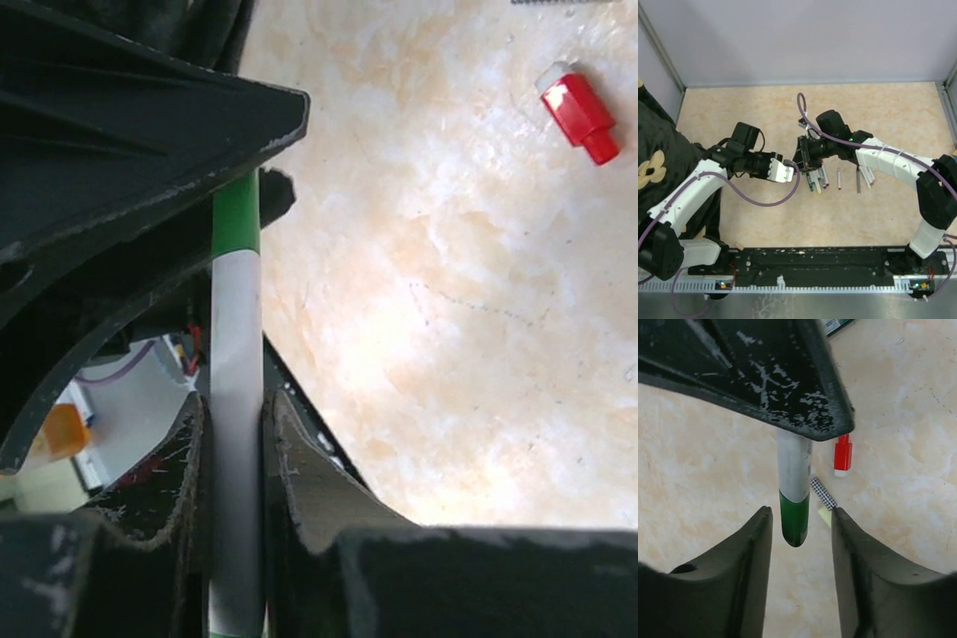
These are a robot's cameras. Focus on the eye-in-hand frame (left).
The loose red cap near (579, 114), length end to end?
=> 40 millimetres
